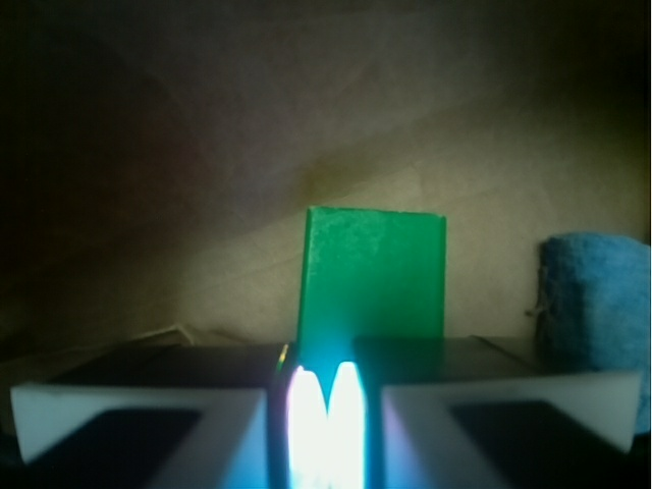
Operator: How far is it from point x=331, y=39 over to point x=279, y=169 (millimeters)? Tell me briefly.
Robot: Between point x=331, y=39 and point x=279, y=169, the distance is 26mm.
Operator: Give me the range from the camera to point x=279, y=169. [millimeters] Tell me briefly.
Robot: Point x=279, y=169 appears at a camera distance of 70mm.
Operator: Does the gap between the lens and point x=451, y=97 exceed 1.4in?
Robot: Yes.
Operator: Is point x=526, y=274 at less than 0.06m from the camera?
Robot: No.
